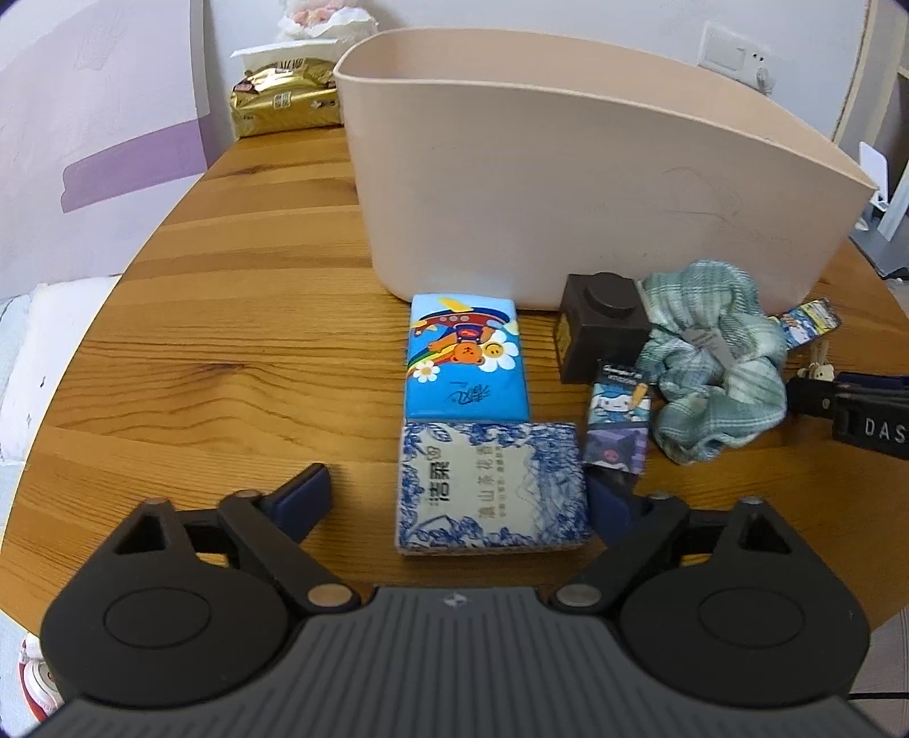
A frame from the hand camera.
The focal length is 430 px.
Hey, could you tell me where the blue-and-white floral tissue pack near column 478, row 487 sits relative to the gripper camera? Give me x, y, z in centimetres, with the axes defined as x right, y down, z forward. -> (0.7, 3.8, 13.4)
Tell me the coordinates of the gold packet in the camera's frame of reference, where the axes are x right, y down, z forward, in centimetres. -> (-17.8, -29.2, 35.7)
